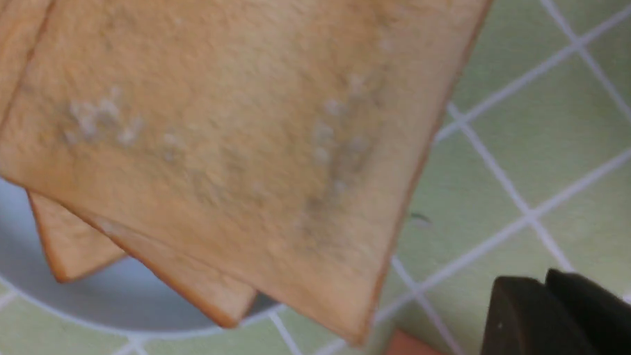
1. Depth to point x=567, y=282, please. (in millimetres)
Roughly 111 mm from the viewpoint.
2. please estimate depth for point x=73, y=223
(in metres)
Maybe 0.215 m.
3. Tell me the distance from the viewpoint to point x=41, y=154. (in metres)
Its depth is about 0.186 m.
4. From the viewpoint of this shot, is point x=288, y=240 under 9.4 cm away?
No
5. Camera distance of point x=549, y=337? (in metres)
I'd estimate 0.092 m.
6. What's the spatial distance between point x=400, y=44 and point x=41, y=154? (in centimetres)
My estimate is 11.2 cm.
